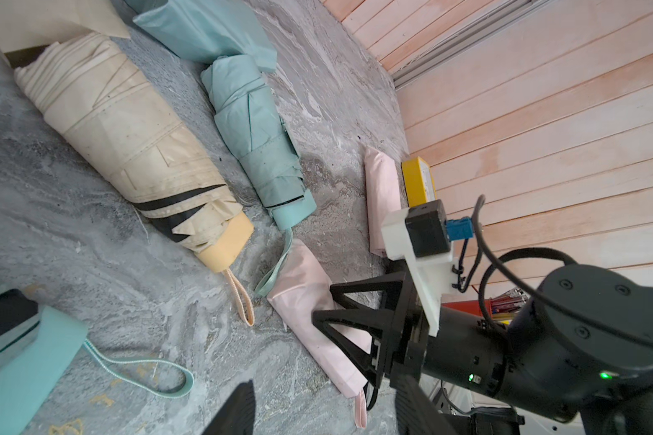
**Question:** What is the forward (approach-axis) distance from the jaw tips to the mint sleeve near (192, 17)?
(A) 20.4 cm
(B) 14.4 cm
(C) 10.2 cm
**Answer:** A

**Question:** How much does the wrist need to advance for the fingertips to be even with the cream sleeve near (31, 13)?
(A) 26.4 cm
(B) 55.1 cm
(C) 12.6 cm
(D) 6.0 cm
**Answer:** C

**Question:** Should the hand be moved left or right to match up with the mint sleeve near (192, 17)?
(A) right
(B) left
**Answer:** B

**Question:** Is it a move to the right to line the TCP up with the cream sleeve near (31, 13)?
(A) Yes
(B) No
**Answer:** B

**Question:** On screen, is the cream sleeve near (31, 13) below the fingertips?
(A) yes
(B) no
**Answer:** B

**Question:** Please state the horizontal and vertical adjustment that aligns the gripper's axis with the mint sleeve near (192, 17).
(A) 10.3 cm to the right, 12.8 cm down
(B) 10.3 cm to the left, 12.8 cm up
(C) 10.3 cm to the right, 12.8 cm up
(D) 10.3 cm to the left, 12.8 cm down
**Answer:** B

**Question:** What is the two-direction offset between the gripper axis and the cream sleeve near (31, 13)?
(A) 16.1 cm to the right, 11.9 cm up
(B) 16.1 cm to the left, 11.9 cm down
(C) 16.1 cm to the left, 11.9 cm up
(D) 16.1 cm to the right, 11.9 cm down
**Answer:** C

